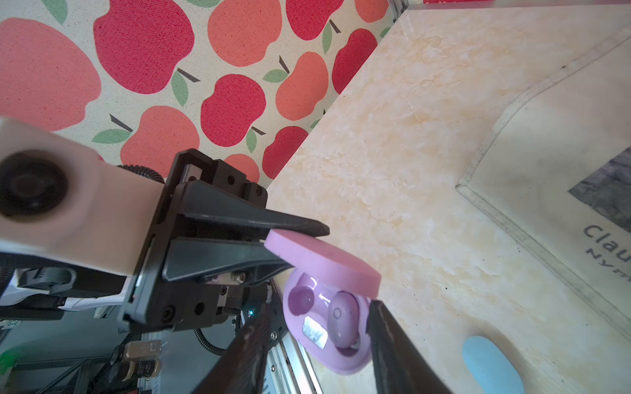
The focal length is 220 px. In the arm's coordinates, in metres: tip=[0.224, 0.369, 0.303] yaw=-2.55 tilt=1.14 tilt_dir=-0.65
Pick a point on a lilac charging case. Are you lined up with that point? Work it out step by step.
Lilac charging case: pixel (320, 343)
Going straight down, the gripper lands at: (327, 316)
Offset right in the picture: about -0.008 m
Offset up in the picture: about -0.009 m
Picture right, in the arm's axes = (cos(yaw), sin(yaw)) = (cos(-2.55), sin(-2.55)) = (-0.830, -0.558)
Picture up, in the arm's axes = (-sin(yaw), cos(yaw)) = (0.558, -0.830)
Move = offset right * picture right + offset up * picture up = -0.008 * (-0.830, -0.558) + (-0.009) * (0.558, -0.830) = (0.002, 0.012) m
Goal = tip + move = (0.224, 0.369) + (0.002, 0.012) = (0.226, 0.381) m
Distance to move = sqrt(0.002^2 + 0.012^2) = 0.012 m
Lined up (within 0.02 m)? 0.012 < 0.02, so yes
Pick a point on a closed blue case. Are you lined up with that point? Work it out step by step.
Closed blue case: pixel (491, 365)
Going straight down, the gripper lands at: (327, 316)
Offset right in the picture: about 0.044 m
Offset up in the picture: about -0.028 m
Picture right, in the arm's axes = (cos(yaw), sin(yaw)) = (cos(-2.55), sin(-2.55)) = (-0.830, -0.558)
Picture up, in the arm's axes = (-sin(yaw), cos(yaw)) = (0.558, -0.830)
Move = offset right * picture right + offset up * picture up = 0.044 * (-0.830, -0.558) + (-0.028) * (0.558, -0.830) = (-0.052, -0.001) m
Goal = tip + move = (0.224, 0.369) + (-0.052, -0.001) = (0.172, 0.368) m
Distance to move = sqrt((-0.052)^2 + (-0.001)^2) = 0.052 m
Lined up (within 0.02 m)? 0.052 >= 0.02, so no
